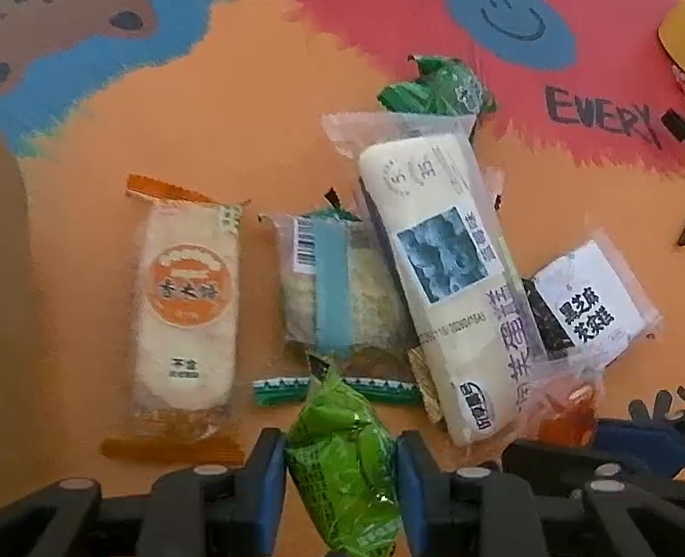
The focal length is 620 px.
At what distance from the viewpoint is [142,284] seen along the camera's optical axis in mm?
204

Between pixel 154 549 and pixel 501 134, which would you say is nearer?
pixel 154 549

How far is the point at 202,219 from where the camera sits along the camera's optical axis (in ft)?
0.723

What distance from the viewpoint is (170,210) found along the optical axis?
217 millimetres

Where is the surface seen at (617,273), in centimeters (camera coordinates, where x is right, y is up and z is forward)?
(12.9, 0.3, 26.8)

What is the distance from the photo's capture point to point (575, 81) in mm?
356

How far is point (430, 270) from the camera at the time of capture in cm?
21.7

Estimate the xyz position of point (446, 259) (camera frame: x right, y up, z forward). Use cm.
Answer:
(3.7, 0.7, 21.8)

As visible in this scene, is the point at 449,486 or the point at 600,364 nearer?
the point at 449,486

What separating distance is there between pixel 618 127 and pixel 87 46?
1.011 ft

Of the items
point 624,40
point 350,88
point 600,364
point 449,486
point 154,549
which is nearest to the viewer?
point 154,549

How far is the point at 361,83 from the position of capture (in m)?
0.303

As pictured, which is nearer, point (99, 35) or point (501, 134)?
point (99, 35)

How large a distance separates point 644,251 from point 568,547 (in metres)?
0.262

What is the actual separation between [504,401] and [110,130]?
0.198 metres

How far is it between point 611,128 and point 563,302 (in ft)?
0.543

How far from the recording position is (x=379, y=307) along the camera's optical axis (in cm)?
22.6

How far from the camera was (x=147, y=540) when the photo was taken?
7.6cm

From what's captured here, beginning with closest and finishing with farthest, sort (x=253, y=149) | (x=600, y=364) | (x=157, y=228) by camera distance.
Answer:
(x=157, y=228), (x=600, y=364), (x=253, y=149)

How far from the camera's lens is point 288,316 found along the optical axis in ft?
0.716

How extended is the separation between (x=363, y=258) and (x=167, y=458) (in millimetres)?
102

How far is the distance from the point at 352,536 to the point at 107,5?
0.920 ft

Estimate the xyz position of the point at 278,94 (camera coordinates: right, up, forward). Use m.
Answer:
(-0.031, 0.088, 0.284)
